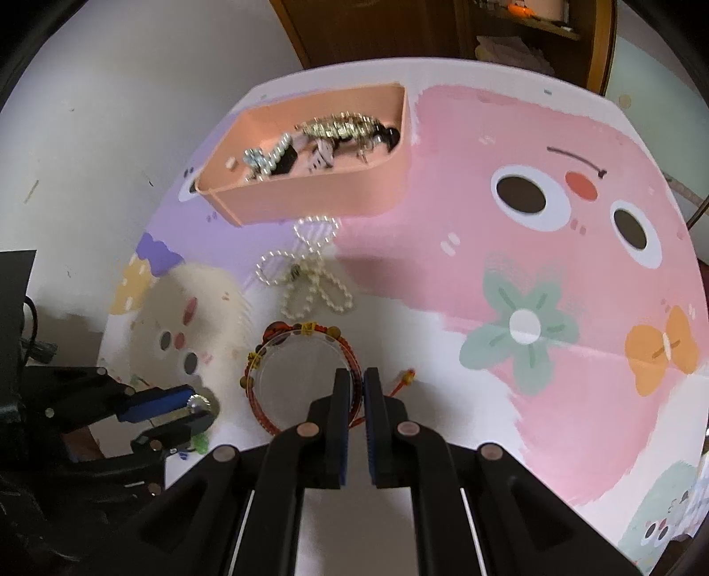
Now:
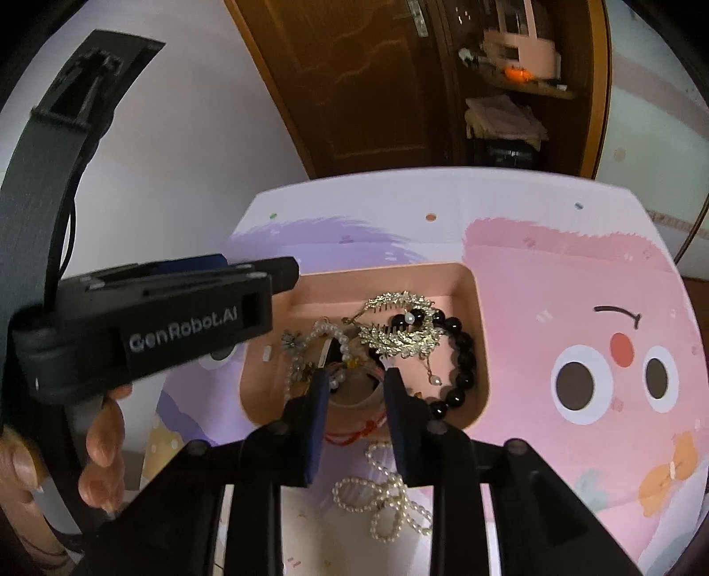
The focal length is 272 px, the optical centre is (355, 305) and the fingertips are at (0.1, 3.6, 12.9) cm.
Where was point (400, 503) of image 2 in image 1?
[315, 270]
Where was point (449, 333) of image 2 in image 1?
[387, 139]
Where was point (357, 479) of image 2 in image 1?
[280, 251]
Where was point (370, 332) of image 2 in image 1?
[312, 127]
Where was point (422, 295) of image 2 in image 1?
[368, 116]
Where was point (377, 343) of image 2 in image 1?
[315, 130]
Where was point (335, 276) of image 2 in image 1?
[294, 102]
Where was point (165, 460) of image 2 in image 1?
[132, 290]
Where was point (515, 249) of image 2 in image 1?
[468, 101]
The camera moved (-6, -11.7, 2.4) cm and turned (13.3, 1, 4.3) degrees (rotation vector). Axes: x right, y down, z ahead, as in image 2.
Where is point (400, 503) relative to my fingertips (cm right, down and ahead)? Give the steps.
Match in image 1: (315, 270)
Lens distortion: too large to triangulate
Estimated depth ~ 15.0 cm
Right of the camera ~ 3.2 cm
Down from the camera ~ 13.7 cm
From the fingertips = (right, down, depth) - fingertips = (3.2, 13.7, 15.0) - (0.1, 3.6, 12.9) = (3.1, 10.1, 2.1) cm
Would closing now pinch that exact spot? no
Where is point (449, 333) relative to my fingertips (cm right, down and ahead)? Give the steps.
Match in image 1: (387, 139)
Lens distortion: too large to triangulate
Estimated depth ~ 20.4 cm
Right of the camera ~ 7.5 cm
Down from the camera ~ 2.2 cm
From the fingertips = (right, down, depth) - fingertips = (7.5, 2.2, 20.4) - (0.1, 3.6, 12.9) = (7.4, -1.4, 7.5) cm
Would closing now pinch that exact spot? no
